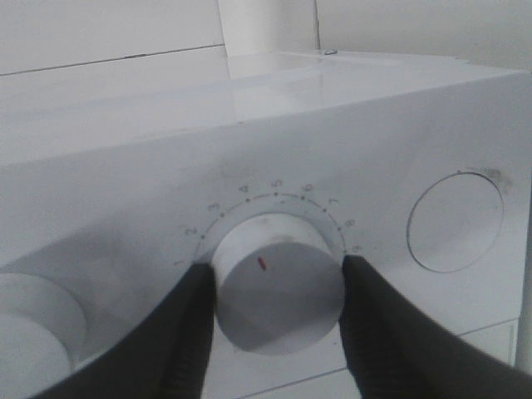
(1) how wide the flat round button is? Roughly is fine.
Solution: Around 4 cm, I'd say.
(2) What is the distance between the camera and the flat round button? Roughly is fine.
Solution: Depth: 14 cm.
